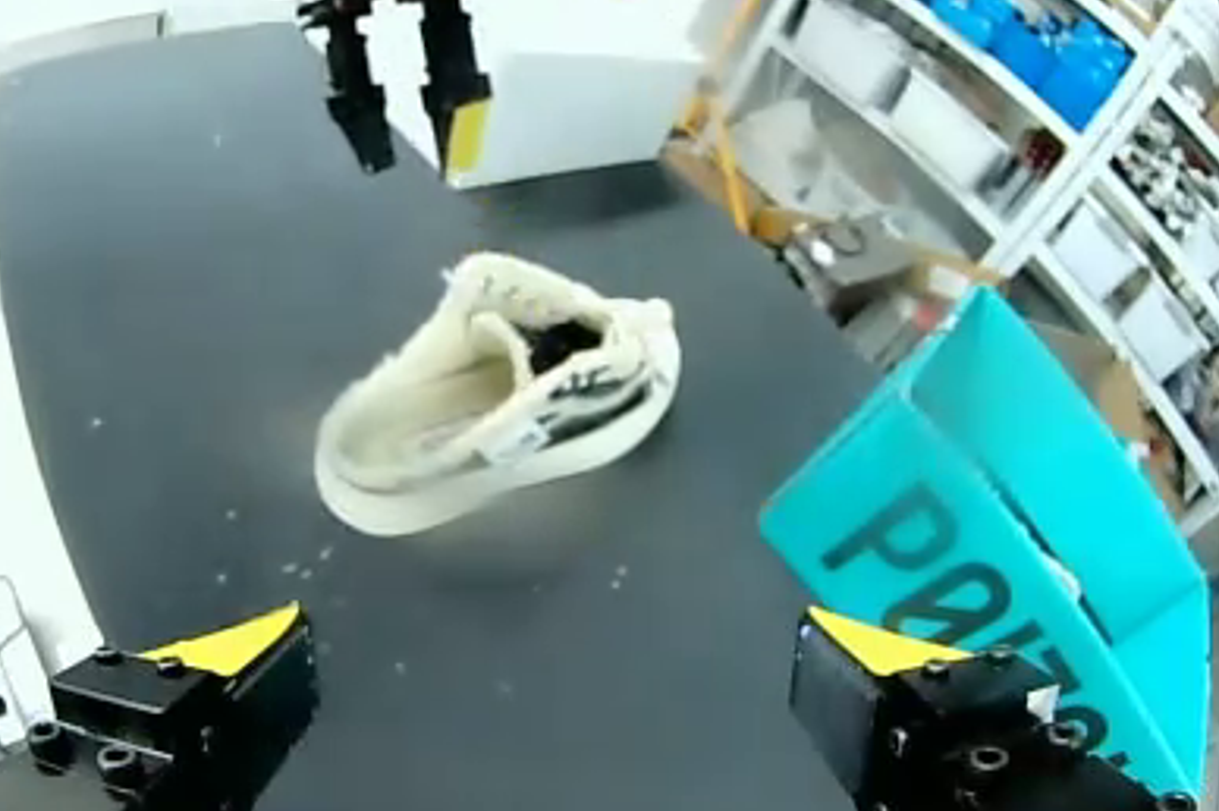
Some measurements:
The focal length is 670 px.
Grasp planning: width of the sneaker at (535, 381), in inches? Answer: around 5.0 in
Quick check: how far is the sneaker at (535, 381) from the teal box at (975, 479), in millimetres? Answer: around 251 mm
